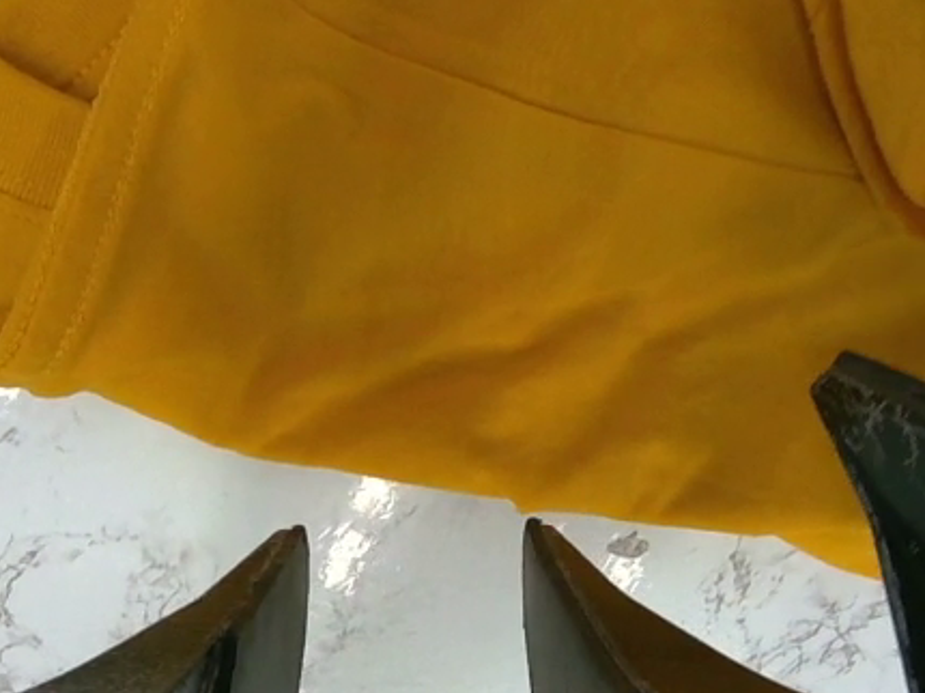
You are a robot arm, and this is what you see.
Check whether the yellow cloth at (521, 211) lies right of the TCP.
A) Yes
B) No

A

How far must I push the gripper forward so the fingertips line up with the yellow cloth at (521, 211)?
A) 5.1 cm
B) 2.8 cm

A

